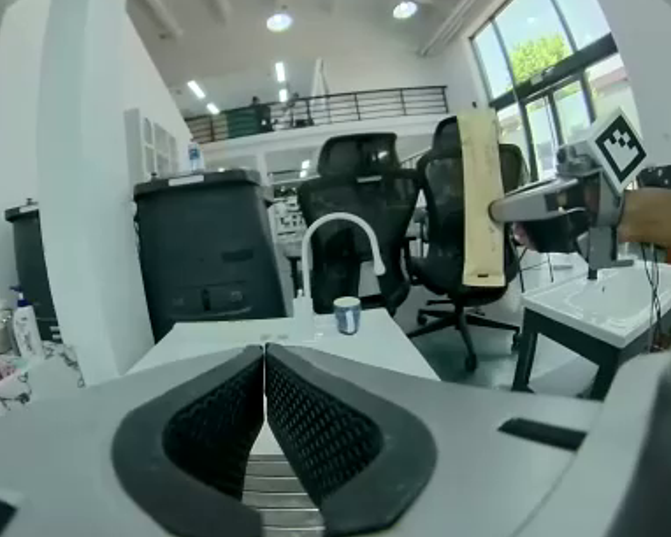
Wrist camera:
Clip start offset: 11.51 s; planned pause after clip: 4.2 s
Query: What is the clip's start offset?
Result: The clip's start offset is 11.51 s.
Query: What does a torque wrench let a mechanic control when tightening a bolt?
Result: It lets the mechanic control how much turning force is applied to the bolt.
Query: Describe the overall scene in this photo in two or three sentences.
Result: A dark-jawed gripper fills the foreground, facing a white surface with a curved white faucet and a small blue and white cup-like item. Behind it are black office chairs, one with a pale yellow length of material draped over it, and a large dark bin-like container. The room is bright and high-ceilinged, with a railed upper level, tall windows and another gripper device with a black and white marker on the right.
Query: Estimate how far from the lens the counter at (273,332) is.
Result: 801 mm
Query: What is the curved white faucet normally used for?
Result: Dispensing water
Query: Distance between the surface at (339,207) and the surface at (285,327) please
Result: 502 mm
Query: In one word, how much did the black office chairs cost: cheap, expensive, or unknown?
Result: Unknown
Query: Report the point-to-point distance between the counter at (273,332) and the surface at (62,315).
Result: 684 mm
